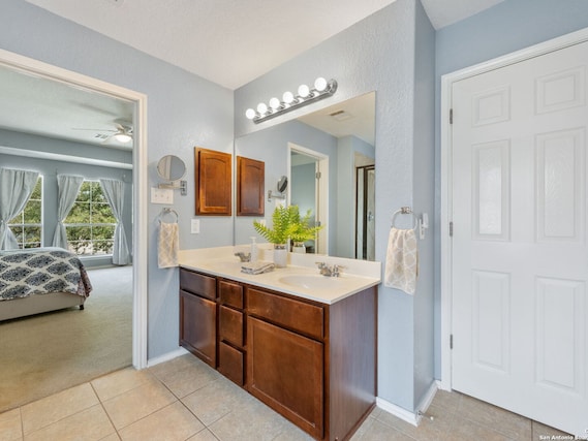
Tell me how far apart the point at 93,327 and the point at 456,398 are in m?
3.45

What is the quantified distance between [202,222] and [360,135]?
5.12ft

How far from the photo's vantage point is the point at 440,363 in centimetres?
190

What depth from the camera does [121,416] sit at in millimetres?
1668

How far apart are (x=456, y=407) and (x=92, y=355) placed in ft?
9.24

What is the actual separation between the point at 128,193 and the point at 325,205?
253 inches

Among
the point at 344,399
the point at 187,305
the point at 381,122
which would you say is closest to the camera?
the point at 344,399

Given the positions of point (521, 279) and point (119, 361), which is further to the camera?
point (119, 361)

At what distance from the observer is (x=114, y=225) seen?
6693 millimetres

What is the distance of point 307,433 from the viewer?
1.45 meters

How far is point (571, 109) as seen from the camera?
1.45 meters

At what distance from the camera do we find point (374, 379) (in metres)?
1.72

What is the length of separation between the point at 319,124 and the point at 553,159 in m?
1.40

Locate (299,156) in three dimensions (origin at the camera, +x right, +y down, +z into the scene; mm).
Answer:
(42, -514, 2230)

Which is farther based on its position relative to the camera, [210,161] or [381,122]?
[210,161]

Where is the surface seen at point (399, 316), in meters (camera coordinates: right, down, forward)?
(0.62, 0.57, 1.64)

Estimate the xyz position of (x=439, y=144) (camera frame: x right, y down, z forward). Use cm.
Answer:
(99, -52, 189)

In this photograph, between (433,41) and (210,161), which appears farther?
(210,161)

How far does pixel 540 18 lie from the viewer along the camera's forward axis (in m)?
1.54

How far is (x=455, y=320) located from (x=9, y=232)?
7.10 m

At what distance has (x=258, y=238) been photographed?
98.4 inches

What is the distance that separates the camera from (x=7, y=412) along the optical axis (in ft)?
5.61

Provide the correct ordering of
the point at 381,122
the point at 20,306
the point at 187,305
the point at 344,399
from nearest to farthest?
1. the point at 344,399
2. the point at 381,122
3. the point at 187,305
4. the point at 20,306
